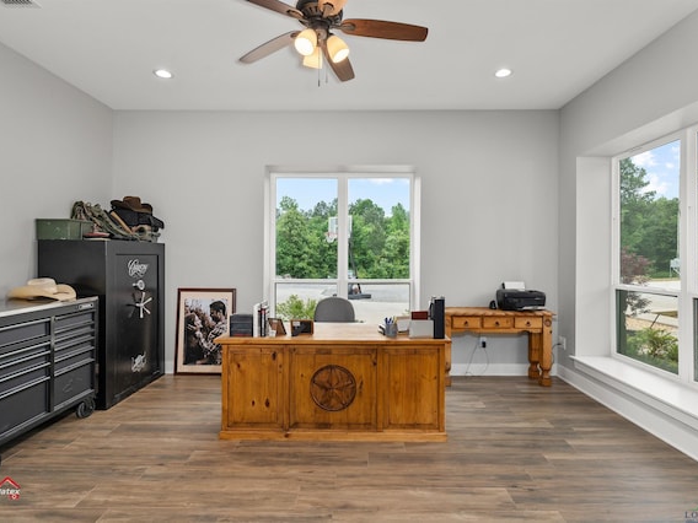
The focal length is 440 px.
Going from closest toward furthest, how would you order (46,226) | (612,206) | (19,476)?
1. (19,476)
2. (46,226)
3. (612,206)

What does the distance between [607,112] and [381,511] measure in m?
3.72

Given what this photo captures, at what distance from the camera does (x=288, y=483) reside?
8.26 feet

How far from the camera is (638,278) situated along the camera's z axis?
4031 millimetres

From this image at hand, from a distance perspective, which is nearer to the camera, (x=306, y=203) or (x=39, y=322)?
(x=39, y=322)

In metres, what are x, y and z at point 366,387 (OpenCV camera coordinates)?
(0.13, 0.89, 3.07)

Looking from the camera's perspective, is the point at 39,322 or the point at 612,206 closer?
the point at 39,322

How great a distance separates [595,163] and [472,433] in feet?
9.80

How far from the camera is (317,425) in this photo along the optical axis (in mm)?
3097

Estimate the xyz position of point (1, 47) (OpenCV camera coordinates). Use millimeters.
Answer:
(-2660, -1643, 3330)

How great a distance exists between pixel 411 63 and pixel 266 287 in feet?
8.98

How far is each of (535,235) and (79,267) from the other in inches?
178

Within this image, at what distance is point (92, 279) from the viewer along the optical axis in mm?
3701

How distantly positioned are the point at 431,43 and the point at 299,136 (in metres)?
1.98

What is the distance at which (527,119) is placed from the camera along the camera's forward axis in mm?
4806

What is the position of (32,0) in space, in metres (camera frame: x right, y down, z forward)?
(-2.01, -1.66, 2.76)

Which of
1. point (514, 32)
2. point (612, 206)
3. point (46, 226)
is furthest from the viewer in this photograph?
point (612, 206)

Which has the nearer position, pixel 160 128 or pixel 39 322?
pixel 39 322

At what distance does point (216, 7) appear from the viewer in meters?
2.86

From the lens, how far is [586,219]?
4405 mm

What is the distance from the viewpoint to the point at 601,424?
11.2ft

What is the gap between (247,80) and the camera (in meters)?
4.00

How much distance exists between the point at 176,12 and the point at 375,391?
9.56ft
